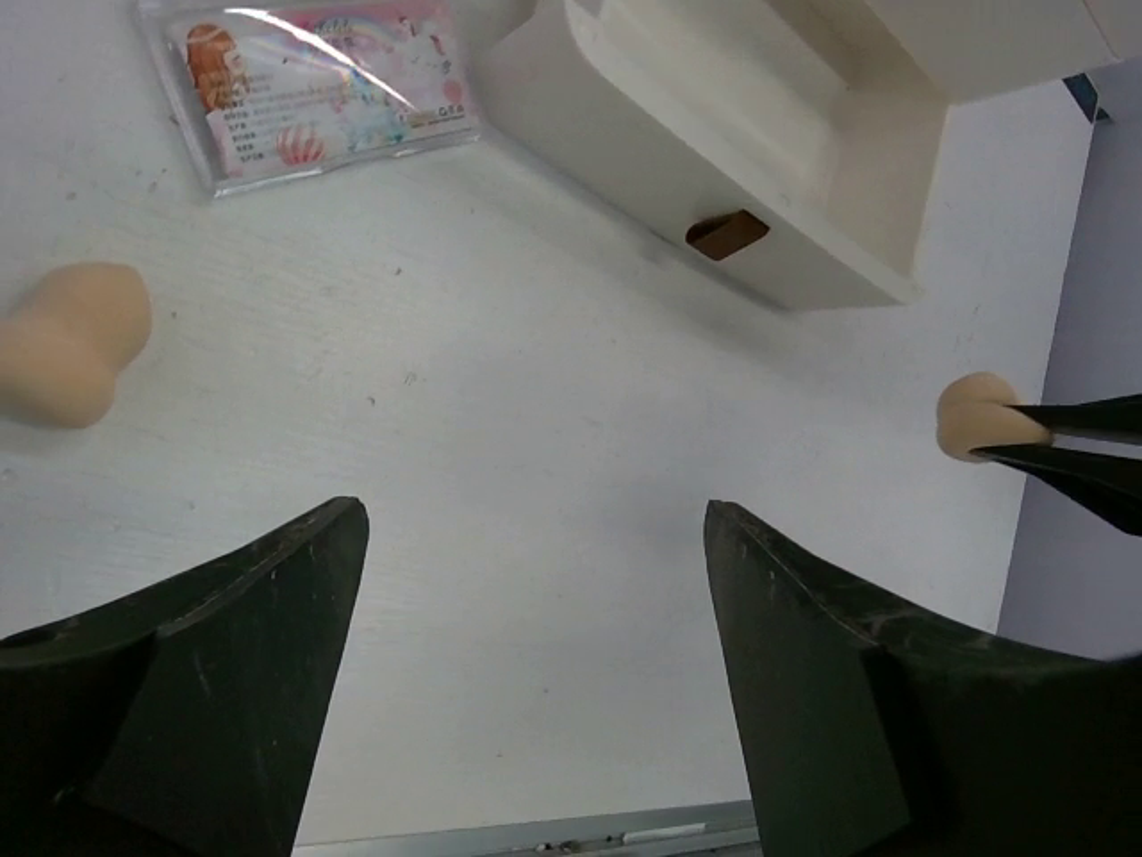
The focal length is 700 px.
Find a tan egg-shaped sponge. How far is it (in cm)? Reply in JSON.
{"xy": [81, 325], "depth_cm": 20.9}
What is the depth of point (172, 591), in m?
0.093
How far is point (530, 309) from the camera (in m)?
0.334
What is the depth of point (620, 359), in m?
0.369
